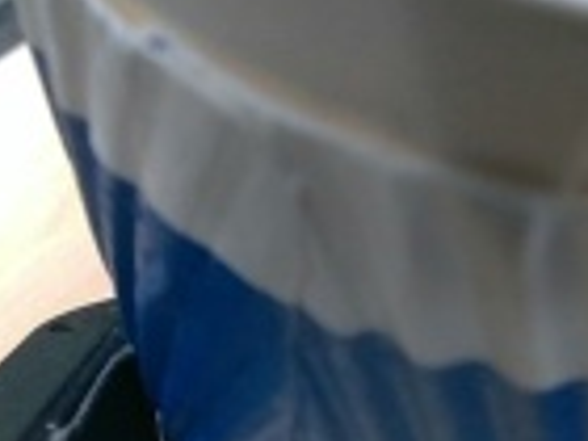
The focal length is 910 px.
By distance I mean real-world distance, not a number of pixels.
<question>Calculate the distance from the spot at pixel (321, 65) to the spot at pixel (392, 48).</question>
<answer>0.4 cm</answer>
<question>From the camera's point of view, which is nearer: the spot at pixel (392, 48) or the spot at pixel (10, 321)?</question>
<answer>The spot at pixel (392, 48)</answer>
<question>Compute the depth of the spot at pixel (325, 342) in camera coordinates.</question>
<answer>5.2 cm</answer>
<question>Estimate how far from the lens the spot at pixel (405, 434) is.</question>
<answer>5.6 cm</answer>
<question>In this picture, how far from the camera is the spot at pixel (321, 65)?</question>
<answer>4.2 cm</answer>
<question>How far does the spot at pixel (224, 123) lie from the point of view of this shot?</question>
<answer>4.5 cm</answer>
